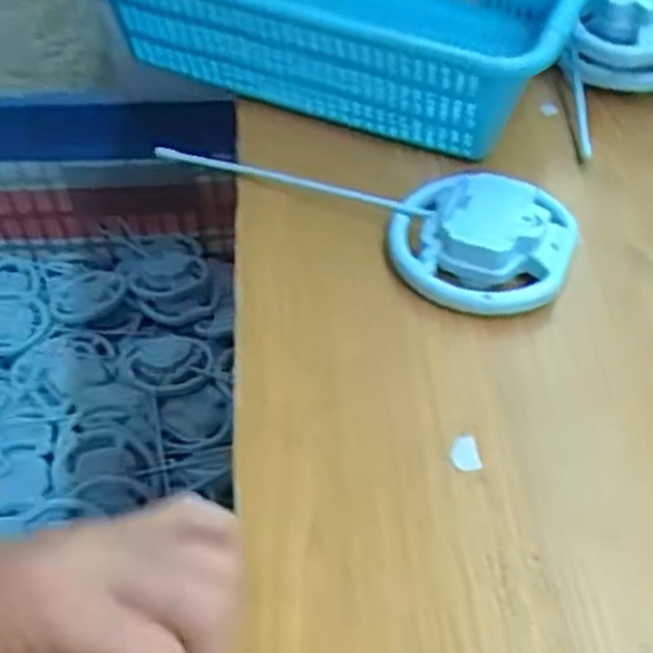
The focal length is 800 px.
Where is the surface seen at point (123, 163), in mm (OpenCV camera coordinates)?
(-280, -221, 1201)

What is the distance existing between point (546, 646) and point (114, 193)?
107.8cm

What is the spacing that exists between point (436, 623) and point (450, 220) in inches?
8.71

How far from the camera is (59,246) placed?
126.5cm

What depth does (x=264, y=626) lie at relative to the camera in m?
0.314

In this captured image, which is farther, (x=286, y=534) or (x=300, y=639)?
(x=286, y=534)

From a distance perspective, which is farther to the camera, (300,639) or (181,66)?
(181,66)

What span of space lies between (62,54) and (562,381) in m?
1.974

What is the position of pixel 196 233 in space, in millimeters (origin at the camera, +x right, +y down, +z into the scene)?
(-200, -140, 1323)

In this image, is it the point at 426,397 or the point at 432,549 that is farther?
the point at 426,397

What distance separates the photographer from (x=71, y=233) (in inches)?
50.34

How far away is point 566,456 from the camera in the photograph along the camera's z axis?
0.370 metres

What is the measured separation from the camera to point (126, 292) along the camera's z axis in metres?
1.116

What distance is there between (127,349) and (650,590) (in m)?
0.835

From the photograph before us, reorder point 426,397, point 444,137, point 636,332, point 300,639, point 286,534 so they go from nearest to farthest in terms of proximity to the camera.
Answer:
point 300,639, point 286,534, point 426,397, point 636,332, point 444,137

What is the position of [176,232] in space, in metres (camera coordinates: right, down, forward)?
(-0.227, -0.138, 1.301)

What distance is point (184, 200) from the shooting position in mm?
1255

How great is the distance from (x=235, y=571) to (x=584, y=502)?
6.86 inches

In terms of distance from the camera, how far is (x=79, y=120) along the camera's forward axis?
115.2cm

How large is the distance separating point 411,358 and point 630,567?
144mm

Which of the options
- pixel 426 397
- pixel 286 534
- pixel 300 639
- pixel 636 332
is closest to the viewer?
pixel 300 639

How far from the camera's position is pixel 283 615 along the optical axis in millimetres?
316

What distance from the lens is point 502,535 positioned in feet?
1.096
